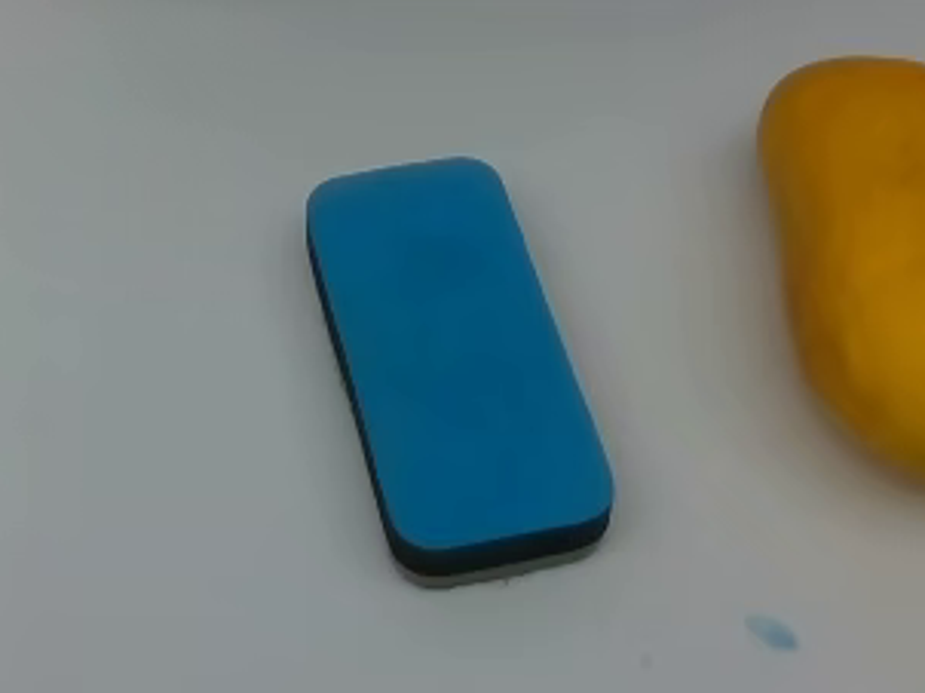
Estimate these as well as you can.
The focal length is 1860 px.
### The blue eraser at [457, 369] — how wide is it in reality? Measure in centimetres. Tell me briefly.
Approximately 5.0 cm.

